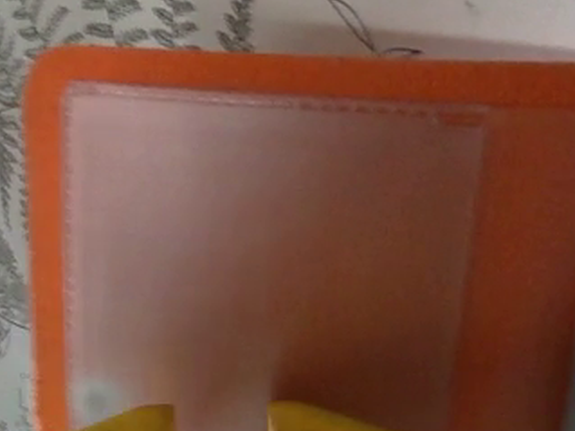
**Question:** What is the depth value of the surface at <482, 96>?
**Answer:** 8.2 centimetres

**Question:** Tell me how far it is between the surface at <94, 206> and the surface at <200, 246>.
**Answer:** 1.6 centimetres

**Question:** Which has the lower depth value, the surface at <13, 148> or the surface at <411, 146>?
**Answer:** The surface at <411, 146>

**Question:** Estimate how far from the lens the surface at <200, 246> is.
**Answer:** 9.4 centimetres

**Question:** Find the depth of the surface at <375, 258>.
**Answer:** 9.0 centimetres

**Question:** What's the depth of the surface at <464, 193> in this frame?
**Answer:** 8.5 centimetres

